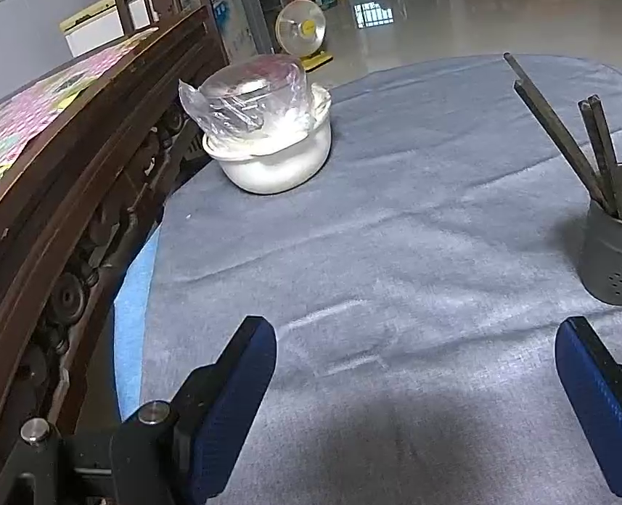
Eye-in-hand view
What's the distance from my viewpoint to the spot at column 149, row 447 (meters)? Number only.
0.073
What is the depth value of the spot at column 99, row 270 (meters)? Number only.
0.548
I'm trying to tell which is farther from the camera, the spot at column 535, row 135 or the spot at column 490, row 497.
spot at column 535, row 135
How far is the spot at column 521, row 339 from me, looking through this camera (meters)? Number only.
0.328
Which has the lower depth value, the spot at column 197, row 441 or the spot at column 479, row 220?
spot at column 197, row 441
